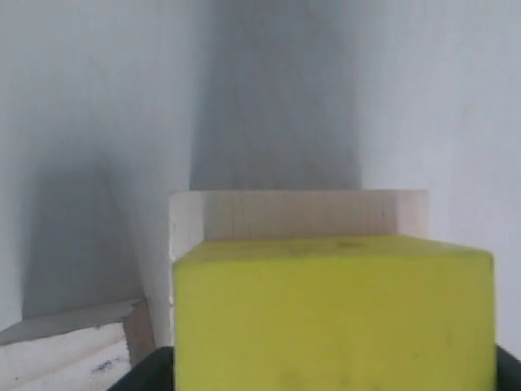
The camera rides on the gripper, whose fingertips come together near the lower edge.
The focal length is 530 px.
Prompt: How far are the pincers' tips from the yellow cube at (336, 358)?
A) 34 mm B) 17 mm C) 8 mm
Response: A

